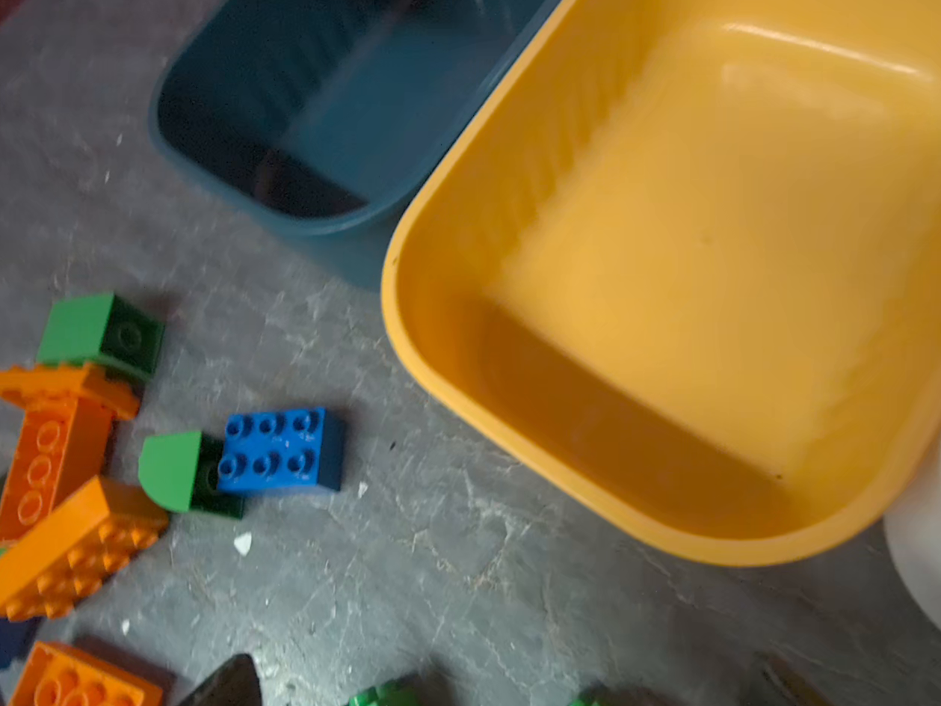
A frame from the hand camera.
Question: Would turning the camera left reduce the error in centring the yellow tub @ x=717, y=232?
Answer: No

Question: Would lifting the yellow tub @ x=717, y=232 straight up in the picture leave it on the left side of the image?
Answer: No

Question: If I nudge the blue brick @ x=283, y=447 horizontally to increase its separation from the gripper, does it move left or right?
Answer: Left

